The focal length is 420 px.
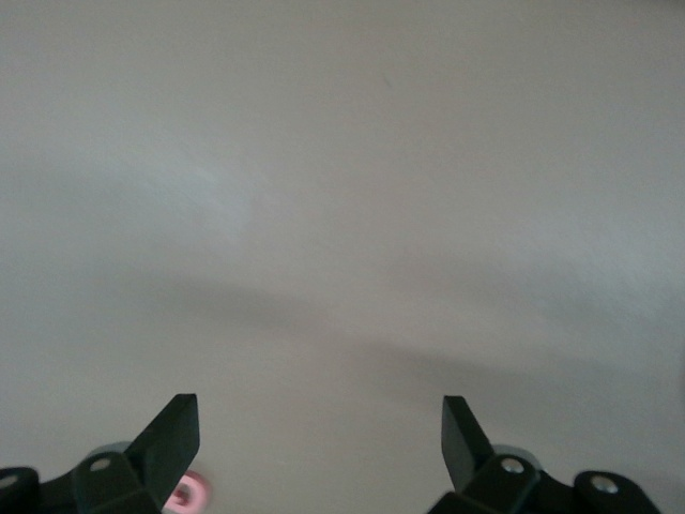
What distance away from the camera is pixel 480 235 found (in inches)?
12.01

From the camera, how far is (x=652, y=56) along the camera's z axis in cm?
28.8

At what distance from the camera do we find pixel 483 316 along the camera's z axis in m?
0.308

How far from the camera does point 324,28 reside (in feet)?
0.997

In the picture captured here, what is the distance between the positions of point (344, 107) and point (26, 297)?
0.975 feet

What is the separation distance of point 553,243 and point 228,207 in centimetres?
24.4

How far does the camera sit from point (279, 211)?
0.315 meters

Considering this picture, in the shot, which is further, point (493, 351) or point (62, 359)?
point (62, 359)

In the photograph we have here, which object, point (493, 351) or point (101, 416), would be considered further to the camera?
point (101, 416)

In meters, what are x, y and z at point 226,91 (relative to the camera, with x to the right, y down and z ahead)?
(-0.090, -0.128, 0.312)

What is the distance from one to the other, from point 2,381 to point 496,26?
0.477 meters

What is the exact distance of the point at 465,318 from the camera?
0.310 m

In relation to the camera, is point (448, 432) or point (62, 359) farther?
point (62, 359)

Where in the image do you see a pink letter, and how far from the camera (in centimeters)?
(184, 496), 33.1 centimeters

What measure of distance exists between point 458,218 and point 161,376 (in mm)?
263

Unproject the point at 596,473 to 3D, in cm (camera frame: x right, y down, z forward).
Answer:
(6.1, 5.1, 10.0)

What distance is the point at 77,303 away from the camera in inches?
13.06

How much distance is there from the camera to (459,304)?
0.309 m
